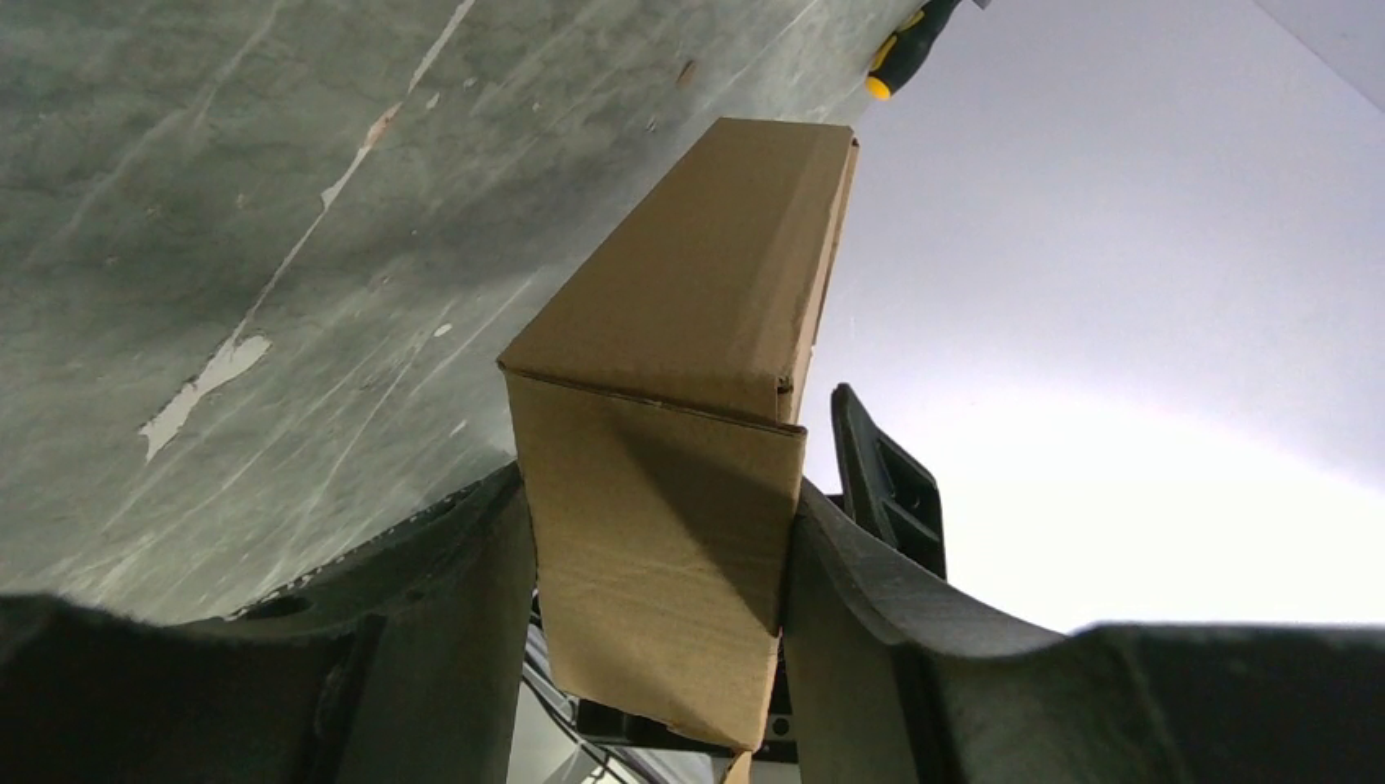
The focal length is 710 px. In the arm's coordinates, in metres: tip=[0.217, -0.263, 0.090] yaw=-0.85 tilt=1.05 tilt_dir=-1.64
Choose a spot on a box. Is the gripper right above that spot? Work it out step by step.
Box: at (655, 363)
Going straight down, the gripper lands at: (376, 241)
Offset right in the picture ≈ 0.018 m
Offset up in the picture ≈ 0.034 m, after correcting for the viewing angle (in raw pixels, the point is below the landing spot)
Picture right, in the arm's axes = (cos(yaw), sin(yaw)) = (cos(-0.85), sin(-0.85)) = (0.660, -0.751)
Picture up, in the arm's axes = (-sin(yaw), cos(yaw)) = (0.751, 0.660)
Move = offset right × picture right + offset up × picture up = 0.018 × (0.660, -0.751) + 0.034 × (0.751, 0.660) = (0.037, 0.009) m
New position = tip + move = (0.217, -0.263) + (0.037, 0.009) = (0.254, -0.254) m
Length of the move = √(0.037² + 0.009²) = 0.038 m
Lined up (within 0.02 m)? 0.038 ≥ 0.02, so no
